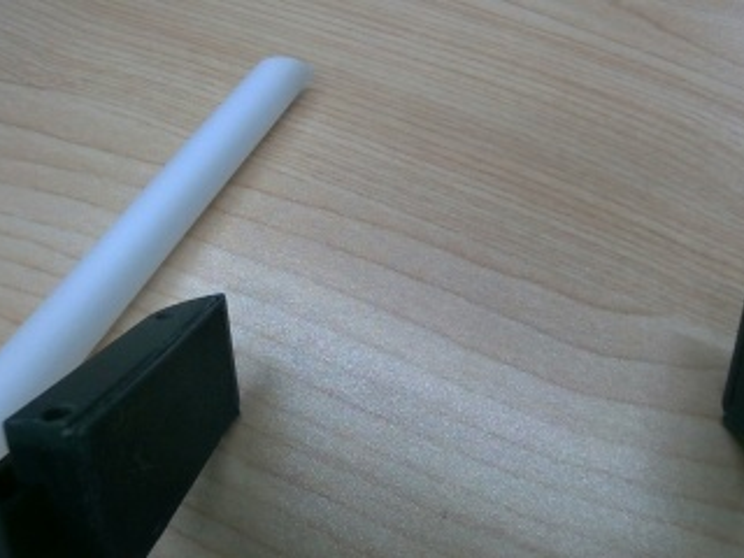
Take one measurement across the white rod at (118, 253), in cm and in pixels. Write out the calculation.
Actual span ≈ 1.2 cm
Endpoints: (102, 240), (148, 279)
Span in the image = √((148 − 102)² + (279 − 240)²) = 60 px
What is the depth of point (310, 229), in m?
0.12
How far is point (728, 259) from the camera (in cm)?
11.1
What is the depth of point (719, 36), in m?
0.14
